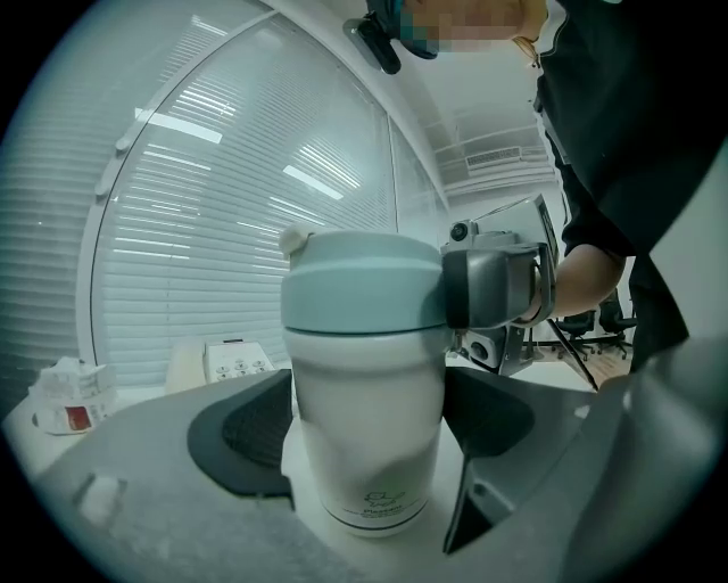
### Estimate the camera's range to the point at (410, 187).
121.9 cm

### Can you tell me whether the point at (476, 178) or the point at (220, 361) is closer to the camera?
the point at (220, 361)

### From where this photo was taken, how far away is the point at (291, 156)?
43.7 cm

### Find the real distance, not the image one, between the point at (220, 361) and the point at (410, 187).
148.5 cm

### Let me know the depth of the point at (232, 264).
32.7 cm

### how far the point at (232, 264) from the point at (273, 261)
10.4 cm

